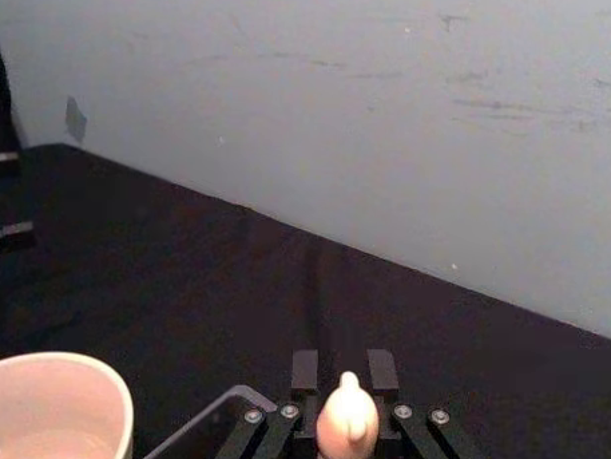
(1) how far between the spot at (445,395) and the spot at (429,249)
Use meters. Roughly is fine.
Solution: 0.15
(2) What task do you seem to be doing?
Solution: Probably picking up or moving a small object
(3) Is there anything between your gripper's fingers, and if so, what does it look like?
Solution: Yes, a small, pale pinkish, rounded object with a narrow tip is between my fingers.
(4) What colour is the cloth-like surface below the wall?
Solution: Black or very dark
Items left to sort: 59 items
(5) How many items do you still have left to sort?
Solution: 59 items
(6) Give the 3D distance separating the spot near (348,420) and the spot at (141,97). Use meters. Roughly is fine.
Solution: 0.61
(7) The spot at (268,391) or the spot near (348,420): which one is nearer the camera?
Solution: spot near (348,420)
